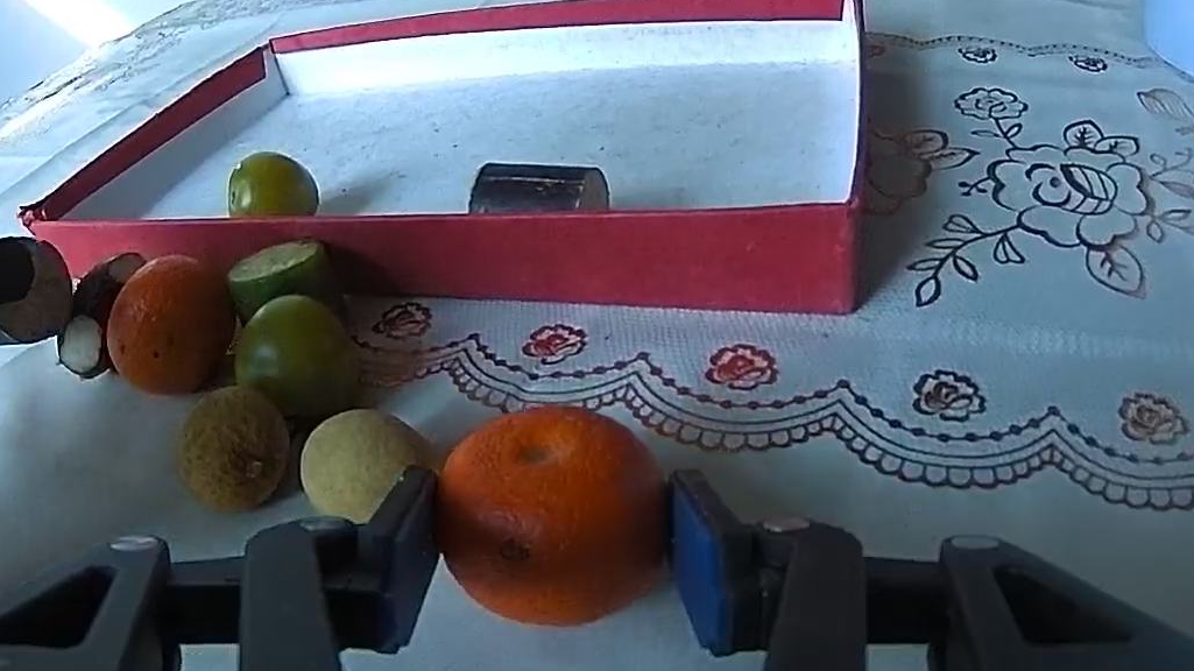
Input: To group a napkin with the green lime, which side of the photo, right or left, should it be placed on?
Options: right | left
Output: left
Input: Should a person facing the camera turn right to look at the green lime?
Options: no | yes
Output: yes
Input: Would the round orange mandarin at (551, 513) lead if the green lime and the round orange mandarin at (551, 513) got reeled in toward the camera together?
Options: no | yes
Output: yes
